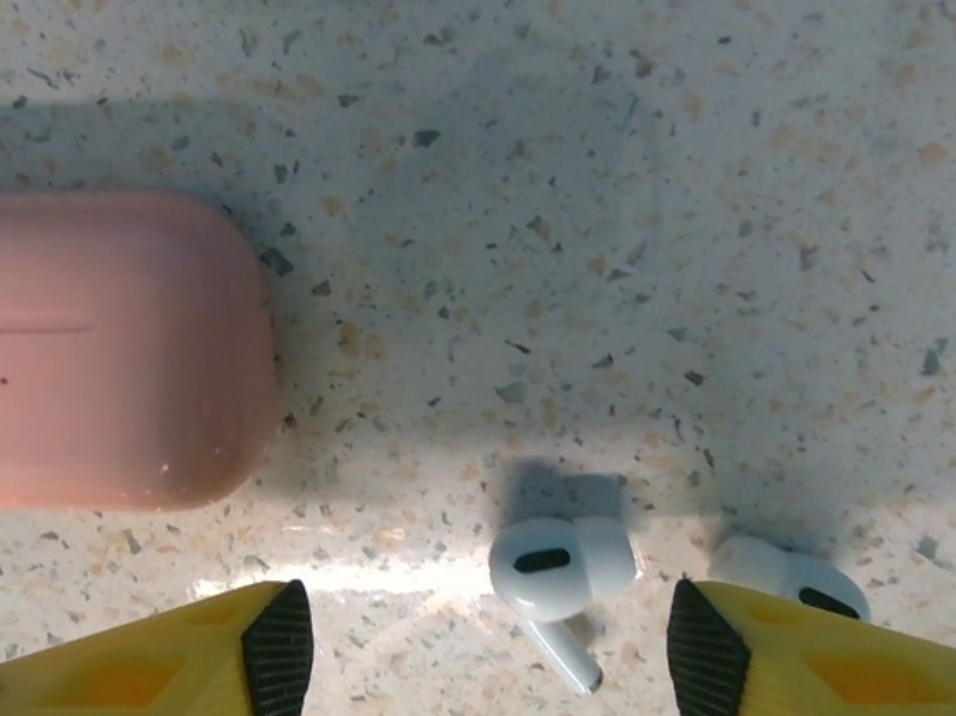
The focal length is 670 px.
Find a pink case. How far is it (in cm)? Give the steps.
Position in the image: (101, 355)
Edges: (102, 194), (102, 507)
Span in the image = 507 − 194 = 313 px
Real span ≈ 4.2 cm
Depth = focal length × real span / span in the image = 670 × 4.2 / 313 = 9.0 cm
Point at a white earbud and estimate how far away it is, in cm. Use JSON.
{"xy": [554, 566], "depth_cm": 9.7}
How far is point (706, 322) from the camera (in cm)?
9.8
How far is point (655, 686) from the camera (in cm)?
11.7
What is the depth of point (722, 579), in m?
0.104
